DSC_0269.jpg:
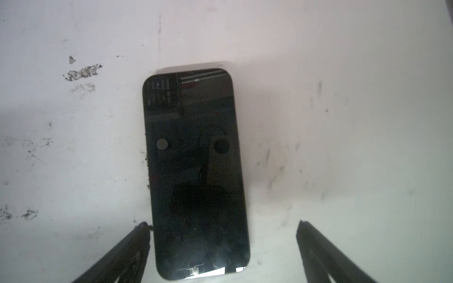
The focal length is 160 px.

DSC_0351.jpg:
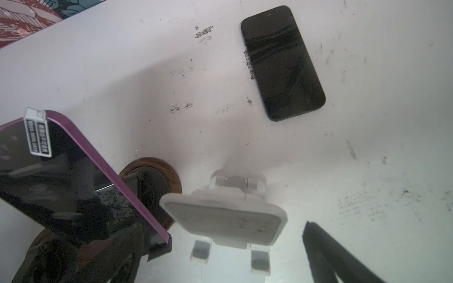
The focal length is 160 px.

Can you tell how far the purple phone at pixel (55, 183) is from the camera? 11.0 cm or so.
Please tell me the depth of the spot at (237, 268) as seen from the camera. 18.2 cm or so.
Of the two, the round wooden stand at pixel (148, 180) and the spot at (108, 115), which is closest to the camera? Should be the round wooden stand at pixel (148, 180).
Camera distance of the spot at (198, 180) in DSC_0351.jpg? Close to 20.5 cm.
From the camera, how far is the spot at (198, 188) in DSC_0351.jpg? About 20.4 cm.
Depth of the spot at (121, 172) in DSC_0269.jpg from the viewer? It's about 12.8 cm away.
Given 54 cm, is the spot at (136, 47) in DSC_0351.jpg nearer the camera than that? Yes.
